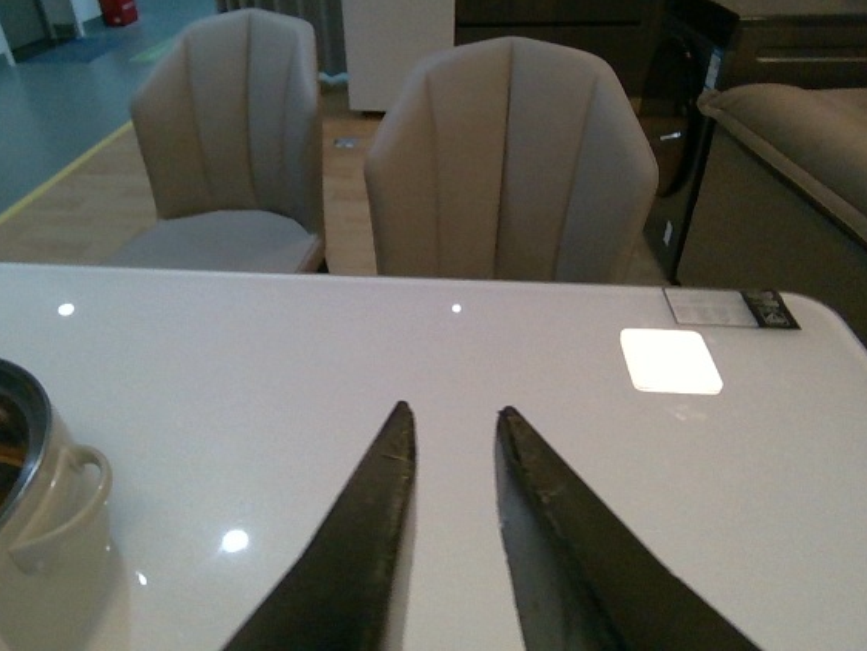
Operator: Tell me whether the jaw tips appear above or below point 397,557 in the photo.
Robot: above
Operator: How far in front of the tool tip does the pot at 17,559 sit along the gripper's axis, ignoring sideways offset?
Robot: 0.137 m
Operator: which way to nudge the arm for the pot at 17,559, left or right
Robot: left
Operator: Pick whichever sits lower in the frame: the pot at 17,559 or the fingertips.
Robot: the pot at 17,559
